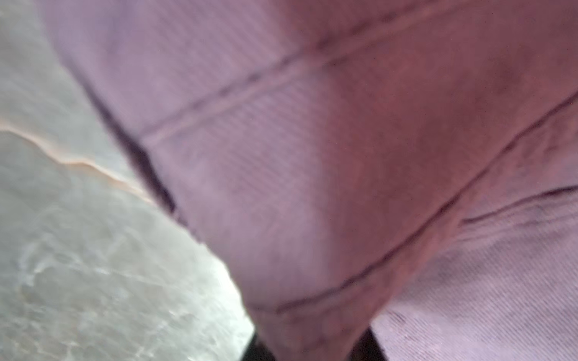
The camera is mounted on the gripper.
<question>how far is pixel (45,332) from pixel (106,336) in real life
Use mm.</question>
<answer>Roughly 20 millimeters.</answer>
<question>Estimate the camera's range to pixel (51,333). Use mm.</question>
<answer>It's roughly 109 millimeters from the lens.</answer>
<question>How much extra distance from the camera does pixel (446,356) have compared with pixel (562,168) in mm?</question>
<answer>Estimated 31 millimeters.</answer>
<question>How far into the scene is pixel (45,332), counting from the camera in mm?</question>
<answer>I'd estimate 109 millimeters.</answer>
<question>How much more distant than pixel (99,143) is pixel (106,336) in mm?</question>
<answer>It's 32 millimeters deeper.</answer>
